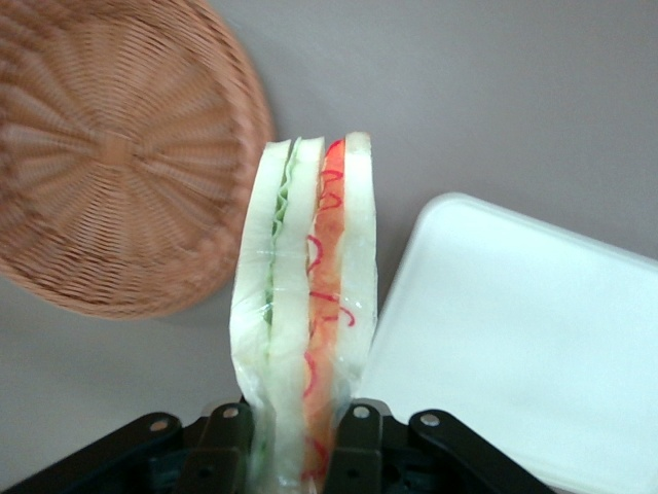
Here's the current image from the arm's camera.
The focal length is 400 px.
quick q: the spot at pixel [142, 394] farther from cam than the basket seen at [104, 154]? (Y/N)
Y
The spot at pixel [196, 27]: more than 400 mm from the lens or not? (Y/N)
N
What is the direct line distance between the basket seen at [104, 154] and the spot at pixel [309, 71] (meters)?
0.202 m
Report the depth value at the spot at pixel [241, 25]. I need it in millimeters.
341 mm
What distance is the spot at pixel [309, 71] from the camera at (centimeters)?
35.0 cm
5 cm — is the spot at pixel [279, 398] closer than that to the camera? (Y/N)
N
